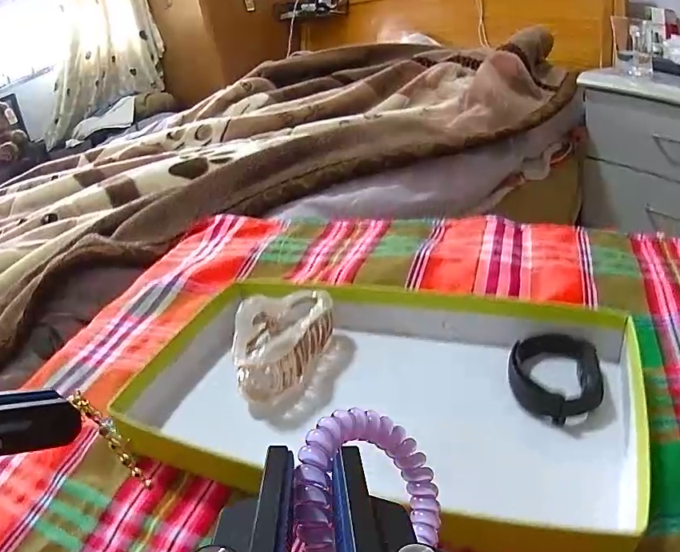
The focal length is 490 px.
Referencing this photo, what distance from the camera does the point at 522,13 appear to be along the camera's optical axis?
3.940 ft

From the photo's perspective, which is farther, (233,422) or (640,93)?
(640,93)

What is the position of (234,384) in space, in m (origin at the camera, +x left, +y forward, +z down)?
(0.068, 0.307, 0.069)

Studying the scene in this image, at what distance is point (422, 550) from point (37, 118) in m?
2.707

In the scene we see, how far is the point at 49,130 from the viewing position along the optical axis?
2133 millimetres

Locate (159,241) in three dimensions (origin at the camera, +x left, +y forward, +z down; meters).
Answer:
(0.231, 0.606, -0.049)

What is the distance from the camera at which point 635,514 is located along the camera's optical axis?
0.159 meters

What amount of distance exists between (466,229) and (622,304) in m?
0.157

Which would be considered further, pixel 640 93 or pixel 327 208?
pixel 640 93

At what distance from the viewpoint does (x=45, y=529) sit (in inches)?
8.55

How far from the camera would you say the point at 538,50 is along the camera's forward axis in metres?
0.930

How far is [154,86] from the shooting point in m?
2.432

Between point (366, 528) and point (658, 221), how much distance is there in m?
0.939

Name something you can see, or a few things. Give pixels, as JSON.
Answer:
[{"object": "purple spiral hair tie", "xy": [368, 466]}, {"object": "black band", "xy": [556, 382]}, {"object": "clear-and-gold chain bracelet", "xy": [114, 439]}]

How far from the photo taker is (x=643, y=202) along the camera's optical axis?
2.638 ft

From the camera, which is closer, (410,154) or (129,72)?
(410,154)

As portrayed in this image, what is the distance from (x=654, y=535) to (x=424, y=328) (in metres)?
0.192

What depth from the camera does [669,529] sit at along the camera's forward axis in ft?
0.551
